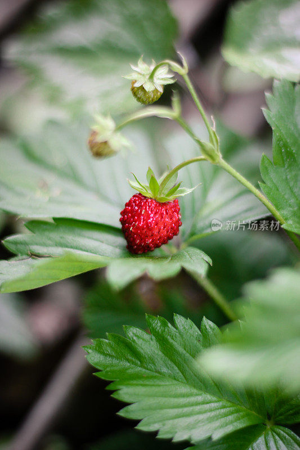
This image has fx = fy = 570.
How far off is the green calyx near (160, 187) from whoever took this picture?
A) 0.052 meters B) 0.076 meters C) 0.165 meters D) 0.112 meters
D

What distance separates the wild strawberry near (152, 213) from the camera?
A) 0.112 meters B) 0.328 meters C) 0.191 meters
A

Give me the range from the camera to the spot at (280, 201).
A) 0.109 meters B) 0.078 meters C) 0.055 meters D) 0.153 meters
A

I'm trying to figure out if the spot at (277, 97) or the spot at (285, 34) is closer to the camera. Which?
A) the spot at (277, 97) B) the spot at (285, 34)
A

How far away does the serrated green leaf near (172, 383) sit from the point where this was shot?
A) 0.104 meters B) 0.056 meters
A

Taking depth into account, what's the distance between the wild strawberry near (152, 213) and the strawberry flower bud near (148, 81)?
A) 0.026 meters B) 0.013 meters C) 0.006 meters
A

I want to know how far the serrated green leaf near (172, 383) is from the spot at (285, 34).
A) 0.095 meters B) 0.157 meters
A

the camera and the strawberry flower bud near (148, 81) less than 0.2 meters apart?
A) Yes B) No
A

